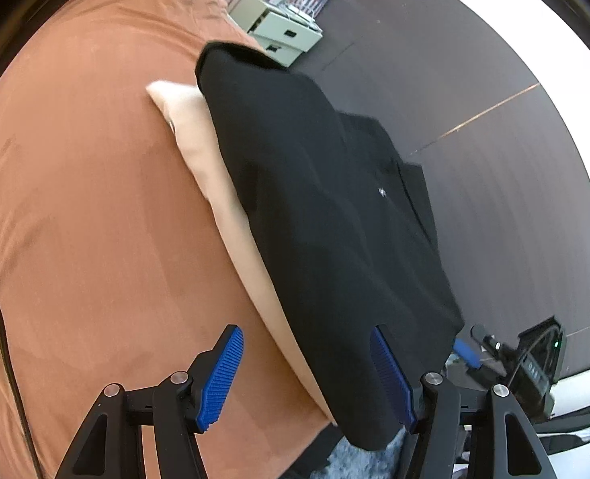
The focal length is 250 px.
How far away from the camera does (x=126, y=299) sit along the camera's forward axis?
0.137 metres

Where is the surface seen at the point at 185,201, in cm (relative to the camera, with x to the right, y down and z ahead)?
(-9.2, -3.3, 19.3)

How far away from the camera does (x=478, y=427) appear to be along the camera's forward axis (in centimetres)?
4.8

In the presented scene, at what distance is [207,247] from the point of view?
19.0cm

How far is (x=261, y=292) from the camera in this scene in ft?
0.628

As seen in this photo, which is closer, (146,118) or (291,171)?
(291,171)

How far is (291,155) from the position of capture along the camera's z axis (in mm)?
155

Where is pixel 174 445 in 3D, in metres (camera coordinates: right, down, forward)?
(-0.033, 0.053, 0.042)

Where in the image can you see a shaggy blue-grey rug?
[343,475]

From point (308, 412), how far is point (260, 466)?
0.232 feet

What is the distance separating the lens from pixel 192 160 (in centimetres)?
20.3

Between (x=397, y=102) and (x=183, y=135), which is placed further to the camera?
(x=397, y=102)

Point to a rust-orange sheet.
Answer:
(82, 226)

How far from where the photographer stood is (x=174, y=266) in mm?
168

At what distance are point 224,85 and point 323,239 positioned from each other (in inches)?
5.31

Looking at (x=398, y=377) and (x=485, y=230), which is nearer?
(x=398, y=377)

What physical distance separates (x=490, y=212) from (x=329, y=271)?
3.693ft

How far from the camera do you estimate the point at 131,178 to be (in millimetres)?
168

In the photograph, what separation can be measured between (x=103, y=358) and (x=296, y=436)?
0.562ft
